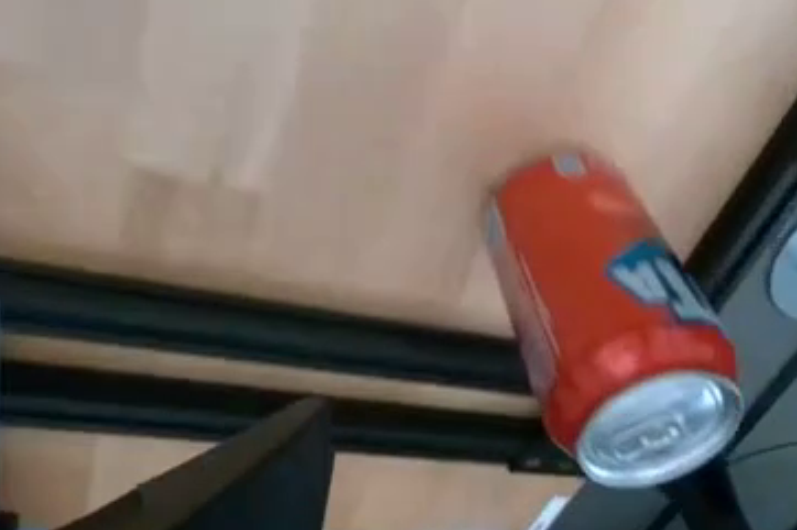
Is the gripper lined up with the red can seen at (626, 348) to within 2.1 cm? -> No
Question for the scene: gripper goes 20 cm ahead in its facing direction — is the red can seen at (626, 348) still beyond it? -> No
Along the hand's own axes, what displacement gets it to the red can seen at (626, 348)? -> Right by 3.1 cm, down by 3.4 cm, forward by 11.5 cm
